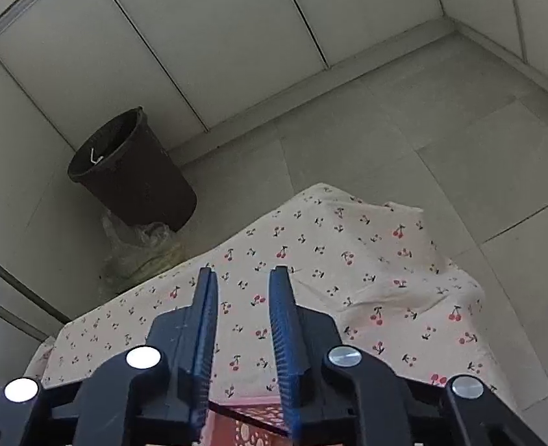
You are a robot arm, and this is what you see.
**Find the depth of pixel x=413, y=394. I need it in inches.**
2.9

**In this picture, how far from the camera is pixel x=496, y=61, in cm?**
90.8

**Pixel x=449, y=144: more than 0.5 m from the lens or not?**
yes

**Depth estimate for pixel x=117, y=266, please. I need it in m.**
1.022

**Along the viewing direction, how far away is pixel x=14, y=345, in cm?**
66.5

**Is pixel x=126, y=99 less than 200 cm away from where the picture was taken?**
yes

